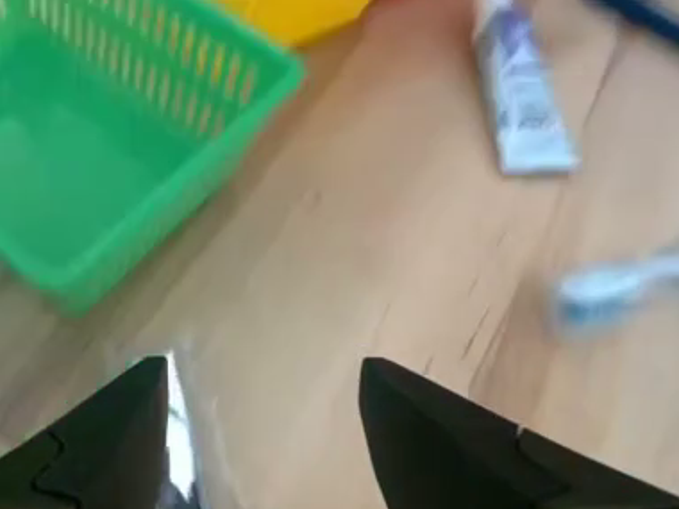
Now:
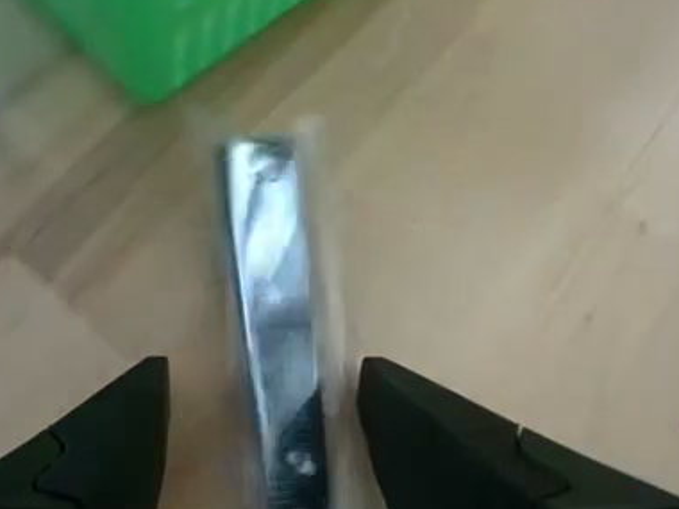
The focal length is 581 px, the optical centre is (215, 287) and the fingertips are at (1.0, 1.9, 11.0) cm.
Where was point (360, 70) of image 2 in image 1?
[209, 281]
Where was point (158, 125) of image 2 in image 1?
[78, 330]
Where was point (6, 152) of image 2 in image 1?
out of view
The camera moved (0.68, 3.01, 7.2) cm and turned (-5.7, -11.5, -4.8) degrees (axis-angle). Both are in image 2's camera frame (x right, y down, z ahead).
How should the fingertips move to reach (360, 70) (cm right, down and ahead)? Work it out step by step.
Same point in image 1: (209, 281)
Lens distortion: small
Corrected for the turn = (209, 281) rotated by (5.7, 11.5, 4.8) degrees = (330, 227)
Parallax in y = 227 - 70 = 157 px
Pixels from centre = 227 - 287 = -60 px
Depth = (focal length × move down - pixels from centre × move ahead) / parallax = (581 × 3.01 - (-60) × 7.2) / 157 = (1748.81 - (-432)) / 157 = 2180.81 / 157 = 13.9 cm
Right of the camera = (x - centre x) × depth / focal length = (360 - 215) × 13.9 / 581 = 3.5 cm
Down from the camera = (y - centre y) × depth / focal length = (70 - 287) × 13.9 / 581 = -5.2 cm
From the fingertips = (right, down, depth) - fingertips = (3.5, -5.2, 13.9) - (1.0, 1.9, 11.0) = (2.5, -7.1, 2.9) cm
Between the fingers? no
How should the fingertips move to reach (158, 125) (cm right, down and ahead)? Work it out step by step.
Same point in image 1: (78, 330)
Lens distortion: small
Corrected for the turn = (78, 330) rotated by (5.7, 11.5, 4.8) degrees = (197, 265)
Parallax in y = 265 - 125 = 140 px
Pixels from centre = 265 - 287 = -22 px
Depth = (focal length × move down - pixels from centre × move ahead) / parallax = (581 × 3.01 - (-22) × 7.2) / 140 = (1748.81 - (-158.4)) / 140 = 1907.21 / 140 = 13.6 cm
Right of the camera = (x - centre x) × depth / focal length = (158 - 215) × 13.6 / 581 = -1.3 cm
Down from the camera = (y - centre y) × depth / focal length = (125 - 287) × 13.6 / 581 = -3.8 cm
From the fingertips = (right, down, depth) - fingertips = (-1.3, -3.8, 13.6) - (1.0, 1.9, 11.0) = (-2.3, -5.7, 2.6) cm
Between the fingers? no
